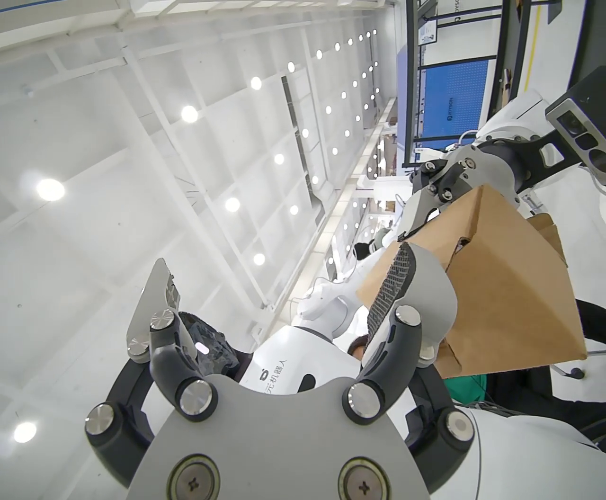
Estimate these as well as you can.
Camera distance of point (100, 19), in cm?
Roughly 203.4 cm.
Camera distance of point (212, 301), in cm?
Roughly 370.6 cm.
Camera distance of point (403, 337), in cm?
Roughly 7.1 cm.
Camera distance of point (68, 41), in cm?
Roughly 198.4 cm.
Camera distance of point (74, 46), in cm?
Roughly 205.5 cm.
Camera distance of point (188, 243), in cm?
Roughly 332.3 cm.
